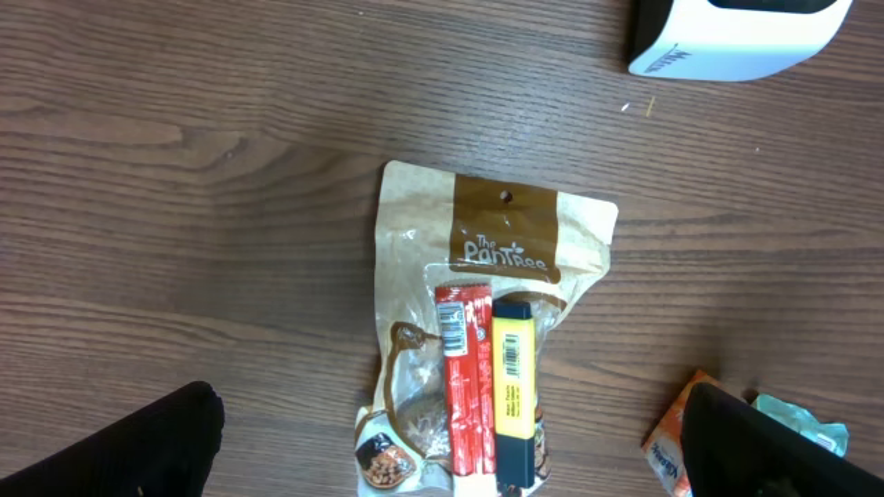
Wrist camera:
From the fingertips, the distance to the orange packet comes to 29.1 centimeters.
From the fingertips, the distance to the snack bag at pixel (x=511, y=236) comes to 18.8 centimeters.
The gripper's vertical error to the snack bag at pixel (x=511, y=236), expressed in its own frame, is 4.1 centimeters down.
